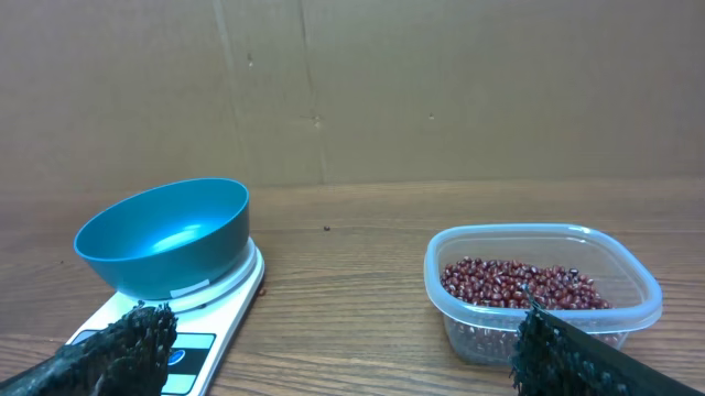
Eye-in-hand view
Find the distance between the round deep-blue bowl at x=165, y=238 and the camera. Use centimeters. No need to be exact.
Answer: 43 centimeters
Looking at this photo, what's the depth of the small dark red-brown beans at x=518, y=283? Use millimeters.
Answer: 296 millimeters
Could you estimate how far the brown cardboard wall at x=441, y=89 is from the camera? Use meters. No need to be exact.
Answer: 0.55 meters
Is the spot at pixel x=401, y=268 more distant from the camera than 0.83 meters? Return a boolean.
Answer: False
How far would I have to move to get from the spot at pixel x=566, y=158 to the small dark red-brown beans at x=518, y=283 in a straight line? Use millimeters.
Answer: 362 millimeters
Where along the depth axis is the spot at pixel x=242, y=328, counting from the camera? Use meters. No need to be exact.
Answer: 0.35 meters
